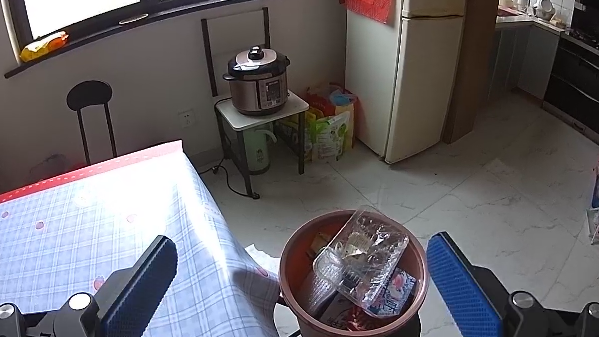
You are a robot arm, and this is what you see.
Prompt: From the camera's view, can you rule out the pressure cooker at pixel (257,72) being to the left of the black stool at pixel (90,92)?
Response: yes

Prompt: If the wrist camera were rolled a full turn about its viewing axis before the shot, which side of the black stool at pixel (90,92) would the pressure cooker at pixel (257,72) appear on, left or right?
Response: right

